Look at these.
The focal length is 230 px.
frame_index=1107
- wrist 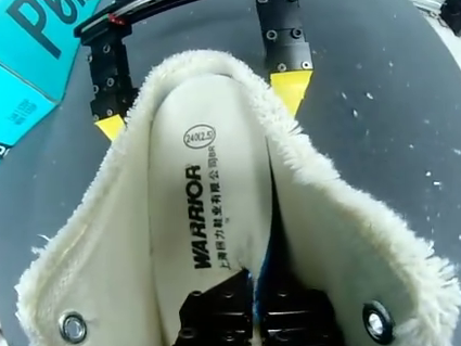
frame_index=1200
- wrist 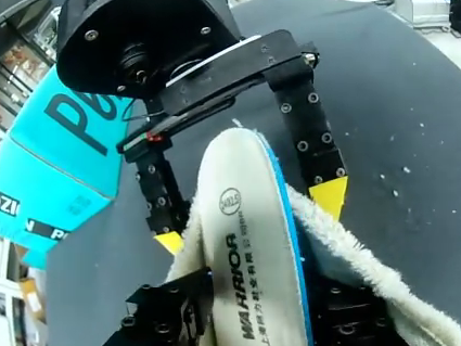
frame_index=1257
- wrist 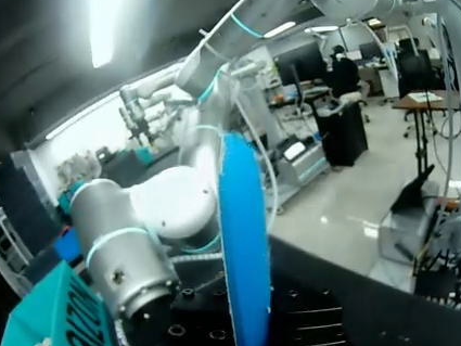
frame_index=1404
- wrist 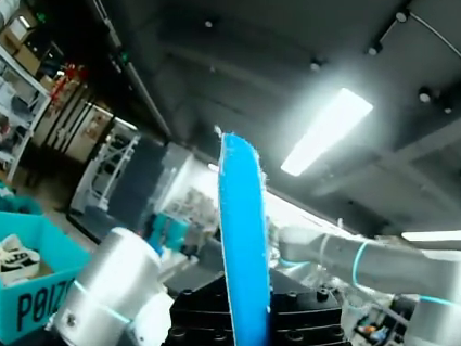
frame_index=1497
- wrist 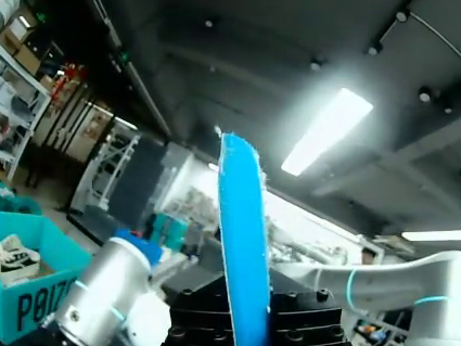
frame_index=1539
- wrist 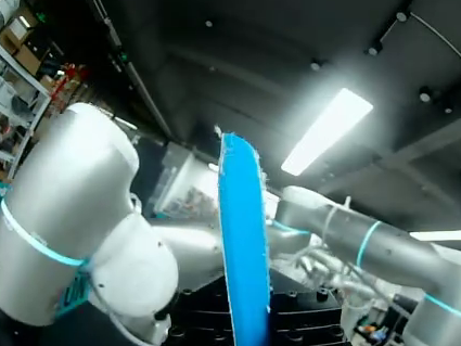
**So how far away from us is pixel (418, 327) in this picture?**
197 millimeters.

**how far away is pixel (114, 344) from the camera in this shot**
432 millimeters.

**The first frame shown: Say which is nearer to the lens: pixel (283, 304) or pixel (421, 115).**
Pixel (283, 304).

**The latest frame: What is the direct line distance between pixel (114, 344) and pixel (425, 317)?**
708 millimeters.

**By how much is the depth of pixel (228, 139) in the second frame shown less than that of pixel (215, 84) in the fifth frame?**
3905 millimeters.

